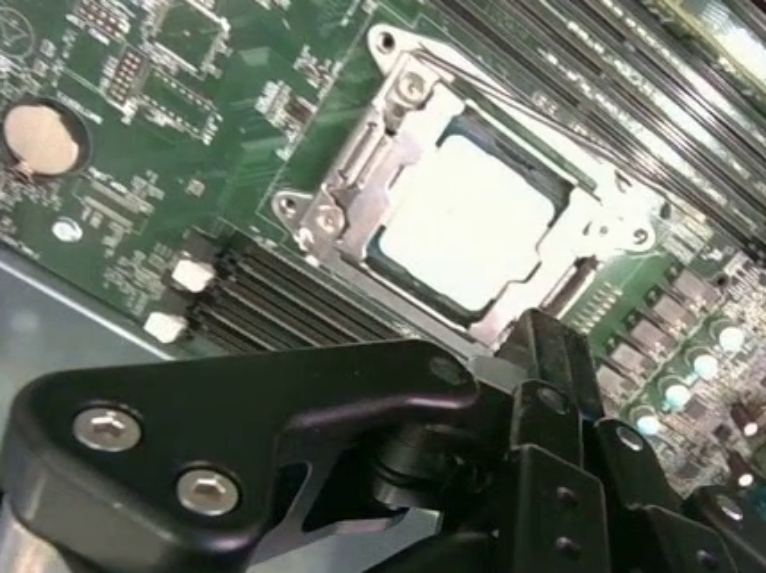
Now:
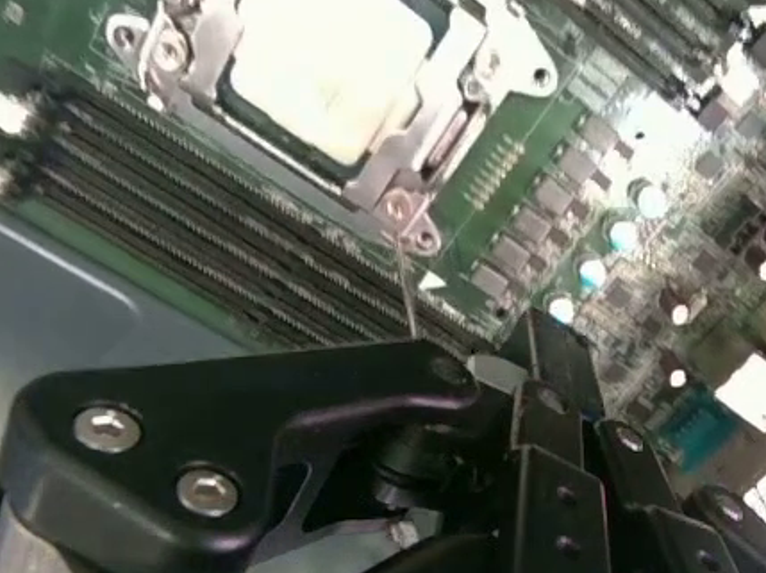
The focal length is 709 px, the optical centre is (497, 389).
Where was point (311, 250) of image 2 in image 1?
hidden
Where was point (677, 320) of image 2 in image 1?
[747, 431]
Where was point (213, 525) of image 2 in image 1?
on the gripper
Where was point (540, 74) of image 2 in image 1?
[638, 233]
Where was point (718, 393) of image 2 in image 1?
out of view
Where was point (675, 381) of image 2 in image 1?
[744, 482]
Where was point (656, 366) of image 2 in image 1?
[724, 465]
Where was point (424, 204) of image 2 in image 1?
hidden
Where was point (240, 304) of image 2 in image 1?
hidden
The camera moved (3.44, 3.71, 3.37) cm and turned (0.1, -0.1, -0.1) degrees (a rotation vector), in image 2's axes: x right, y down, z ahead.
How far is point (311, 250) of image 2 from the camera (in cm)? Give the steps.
Same point in image 1: hidden, so can't triangulate
Depth ≈ 21.4 cm
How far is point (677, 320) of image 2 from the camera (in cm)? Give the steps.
Same point in image 1: (747, 431)
Lens distortion: small
With the camera's turn undone = (747, 431) rotated by (-0.1, 0.1, 0.1) degrees = (748, 433)
Disparity in y = 433 - 320 = 113 px
Pixels from centre = 433 - 389 = 44 px
Depth = (focal length × move down - pixels from centre × move ahead) / disparity = (709 × 3.71 - 44 × 3.37) / 113 = (2630.39 - 148.28) / 113 = 2482.11 / 113 = 22.0 cm
